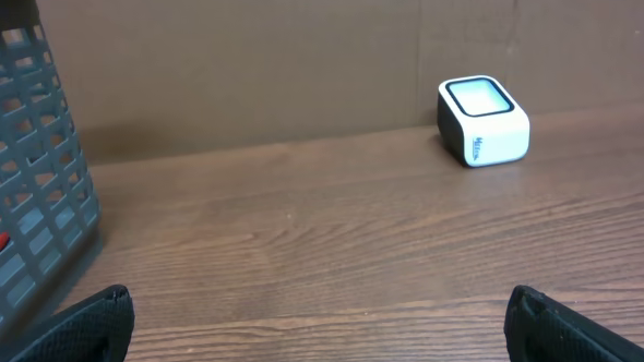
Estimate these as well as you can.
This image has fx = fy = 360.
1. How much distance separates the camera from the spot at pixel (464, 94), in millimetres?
about 490 mm
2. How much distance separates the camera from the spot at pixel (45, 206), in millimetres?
about 312 mm
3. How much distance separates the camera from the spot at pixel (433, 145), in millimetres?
about 551 mm
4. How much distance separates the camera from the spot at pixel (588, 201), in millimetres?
about 390 mm
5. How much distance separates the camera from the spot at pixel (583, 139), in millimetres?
about 514 mm
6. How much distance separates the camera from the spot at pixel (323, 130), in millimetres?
about 622 mm
